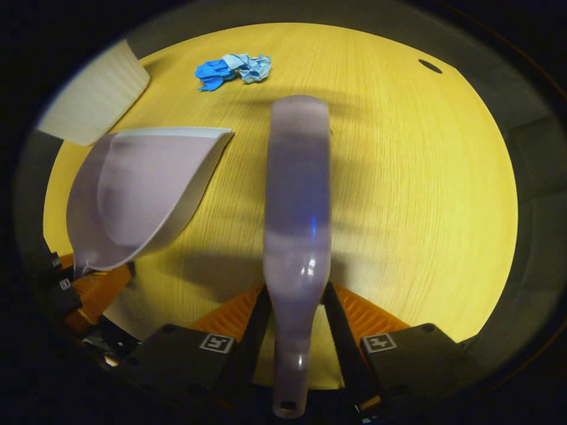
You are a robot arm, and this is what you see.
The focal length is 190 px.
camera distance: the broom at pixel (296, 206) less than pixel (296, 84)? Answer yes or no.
yes
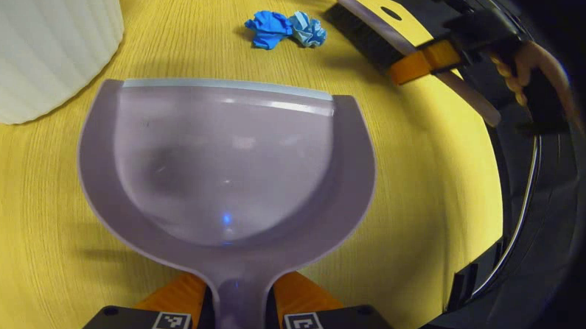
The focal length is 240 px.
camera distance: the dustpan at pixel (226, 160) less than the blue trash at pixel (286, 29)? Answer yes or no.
yes
